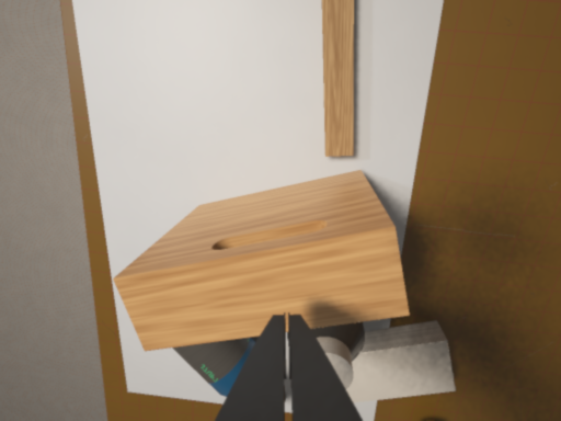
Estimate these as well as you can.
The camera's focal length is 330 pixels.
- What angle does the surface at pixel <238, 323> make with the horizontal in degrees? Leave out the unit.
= 0
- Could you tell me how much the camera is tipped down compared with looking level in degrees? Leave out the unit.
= 71
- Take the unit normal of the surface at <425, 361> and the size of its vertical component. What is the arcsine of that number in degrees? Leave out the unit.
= 90
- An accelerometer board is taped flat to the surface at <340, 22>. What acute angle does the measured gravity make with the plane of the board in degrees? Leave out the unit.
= 90
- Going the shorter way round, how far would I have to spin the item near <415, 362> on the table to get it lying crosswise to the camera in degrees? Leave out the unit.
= 16
